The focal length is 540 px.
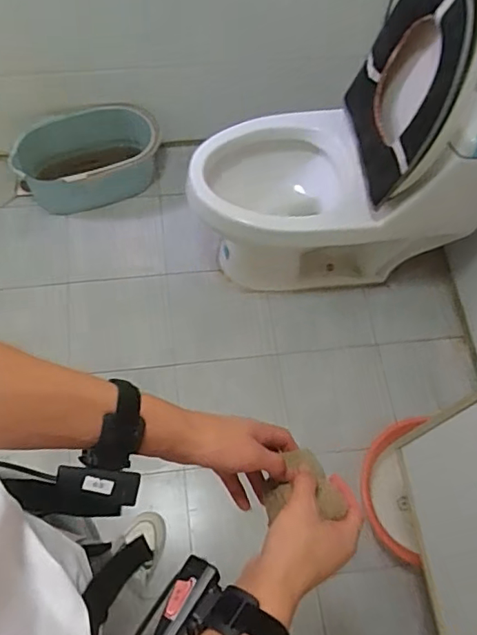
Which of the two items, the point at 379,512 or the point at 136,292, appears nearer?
the point at 379,512

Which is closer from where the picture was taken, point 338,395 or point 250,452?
point 250,452

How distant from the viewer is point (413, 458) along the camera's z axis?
1406 millimetres

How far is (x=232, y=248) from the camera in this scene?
169.2 centimetres

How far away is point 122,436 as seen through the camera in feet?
1.430

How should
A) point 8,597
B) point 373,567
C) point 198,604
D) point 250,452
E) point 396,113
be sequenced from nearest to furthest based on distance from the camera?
point 8,597 → point 198,604 → point 250,452 → point 396,113 → point 373,567

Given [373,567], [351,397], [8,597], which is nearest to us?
[8,597]

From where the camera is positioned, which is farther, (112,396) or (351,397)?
(351,397)

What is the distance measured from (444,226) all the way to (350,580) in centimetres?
92.4

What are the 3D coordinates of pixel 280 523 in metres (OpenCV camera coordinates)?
(0.036, 0.177, 0.451)

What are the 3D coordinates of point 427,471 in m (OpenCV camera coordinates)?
(0.487, 0.399, 1.379)

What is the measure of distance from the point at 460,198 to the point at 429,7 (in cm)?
40.1

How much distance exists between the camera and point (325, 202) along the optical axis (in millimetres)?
1608

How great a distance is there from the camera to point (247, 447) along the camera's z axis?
0.482m

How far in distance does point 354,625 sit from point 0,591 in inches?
47.98

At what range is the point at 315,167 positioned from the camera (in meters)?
1.566

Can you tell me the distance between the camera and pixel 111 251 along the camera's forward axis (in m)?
1.744

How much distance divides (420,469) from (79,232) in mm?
1251

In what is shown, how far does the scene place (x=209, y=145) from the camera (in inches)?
57.79

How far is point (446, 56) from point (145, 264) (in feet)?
3.337

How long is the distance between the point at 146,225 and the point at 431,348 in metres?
0.995

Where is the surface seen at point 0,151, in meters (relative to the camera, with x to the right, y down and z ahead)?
(-0.799, -0.552, 1.811)

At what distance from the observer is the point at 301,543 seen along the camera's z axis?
1.445ft
